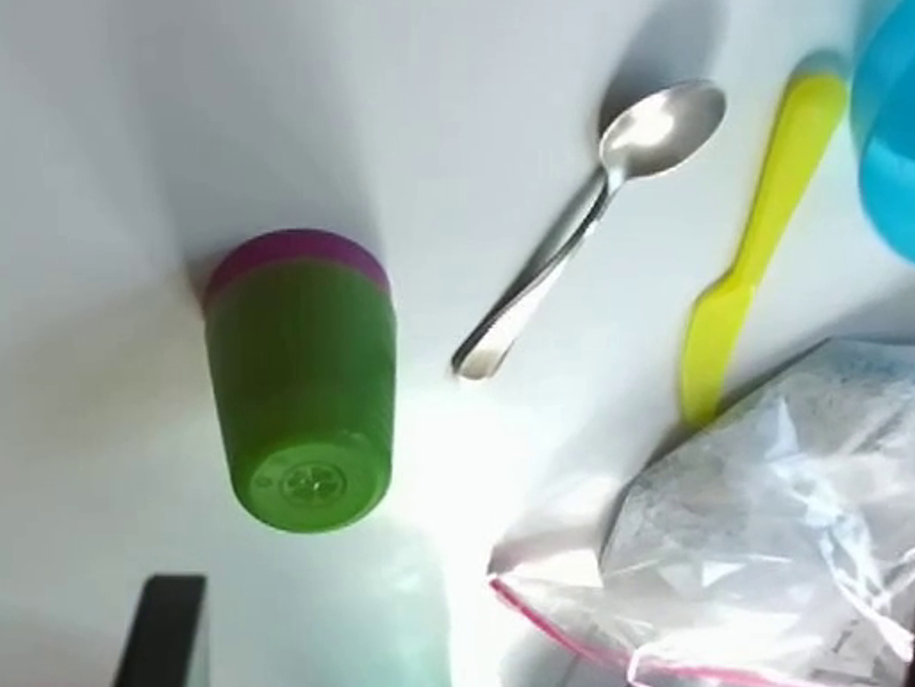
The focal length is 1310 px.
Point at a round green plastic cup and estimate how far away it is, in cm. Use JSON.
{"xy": [300, 288], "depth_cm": 47.9}
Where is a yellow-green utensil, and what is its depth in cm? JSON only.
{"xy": [816, 100], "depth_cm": 47.1}
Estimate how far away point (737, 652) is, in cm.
61.3
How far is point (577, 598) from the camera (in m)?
0.664
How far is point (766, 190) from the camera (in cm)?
49.9
